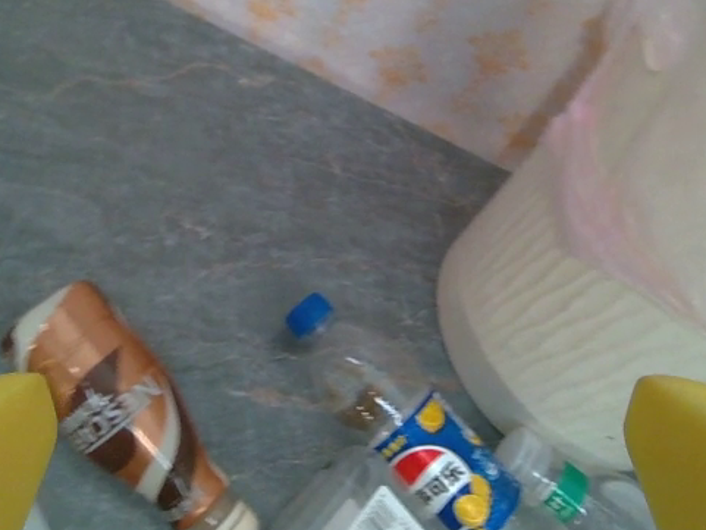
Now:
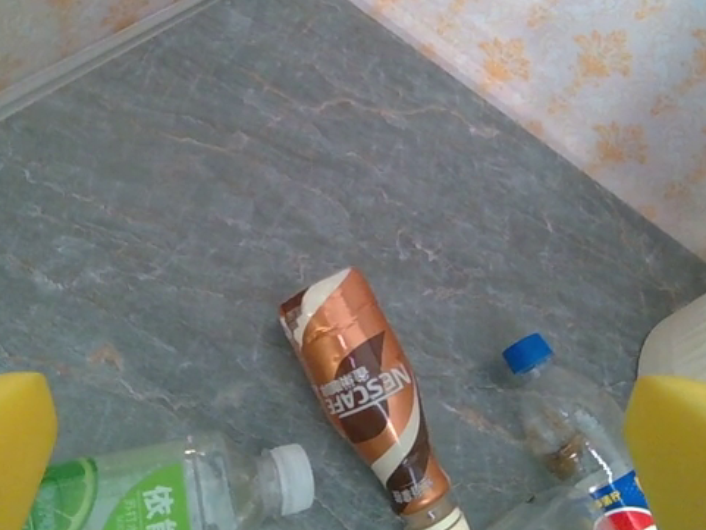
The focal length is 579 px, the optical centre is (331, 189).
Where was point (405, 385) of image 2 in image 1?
[154, 398]
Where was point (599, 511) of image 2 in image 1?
[388, 461]
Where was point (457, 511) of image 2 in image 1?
[240, 506]
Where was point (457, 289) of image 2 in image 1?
[236, 262]
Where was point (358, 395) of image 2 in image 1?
[96, 427]
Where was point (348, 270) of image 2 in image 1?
[72, 286]
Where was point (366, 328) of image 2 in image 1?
[101, 346]
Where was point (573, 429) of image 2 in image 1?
[365, 380]
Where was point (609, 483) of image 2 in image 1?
[398, 428]
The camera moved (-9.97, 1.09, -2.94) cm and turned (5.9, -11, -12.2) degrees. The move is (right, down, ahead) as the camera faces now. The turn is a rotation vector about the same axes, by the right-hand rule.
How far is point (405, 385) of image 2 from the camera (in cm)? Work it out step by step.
In image 1: (154, 398)
Lens distortion: small
Without the rotation = (154, 398) rotated by (-5.9, 11, 12.2) degrees = (219, 425)
Shift in x = 219 − 405 = -186 px
Pixels from centre = 219 − 331 = -112 px
Depth = (focal length × move right − pixels from centre × move ahead) ÷ shift = (579 × (-9.97) − (-112) × (-2.94)) ÷ (-186) = (-5772.63 − 329.28) ÷ (-186) = -6101.91 ÷ (-186) = 32.8 cm
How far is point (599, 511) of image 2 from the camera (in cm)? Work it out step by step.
In image 1: (388, 461)
Lens distortion: small
Without the rotation = (388, 461) rotated by (-5.9, 11, 12.2) degrees = (438, 566)
Shift in x = 438 − 599 = -161 px
Pixels from centre = 438 − 331 = 107 px
Depth = (focal length × move right − pixels from centre × move ahead) ÷ shift = (579 × (-9.97) − 107 × (-2.94)) ÷ (-161) = (-5772.63 − (-314.58)) ÷ (-161) = -5458.05 ÷ (-161) = 33.9 cm
